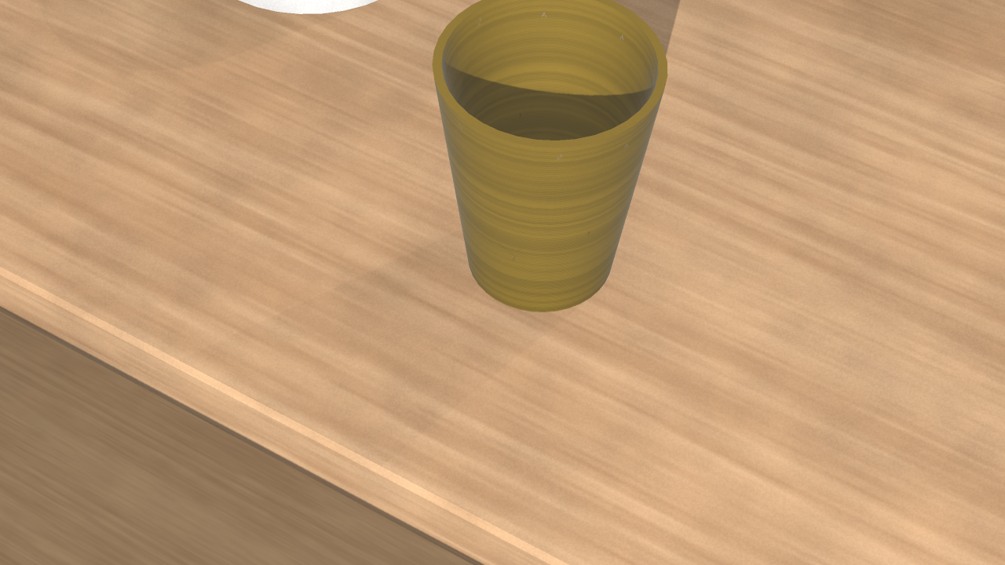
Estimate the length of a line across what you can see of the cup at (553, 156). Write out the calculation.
Physical size ~ 6.3 cm
Endpoints: (448, 156), (644, 156)
Apparent size = 644 - 448 = 196 px
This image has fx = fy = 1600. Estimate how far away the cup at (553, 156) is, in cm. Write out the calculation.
Depth = focal length * physical size / apparent size = 1600 * 6.3 / 196 = 51.4 cm
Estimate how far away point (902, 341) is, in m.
0.56
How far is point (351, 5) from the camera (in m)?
0.67
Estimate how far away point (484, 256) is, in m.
0.56
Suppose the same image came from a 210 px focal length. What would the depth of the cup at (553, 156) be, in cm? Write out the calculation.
Depth = focal length * physical size / apparent size = 210 * 6.3 / 196 = 6.8 cm
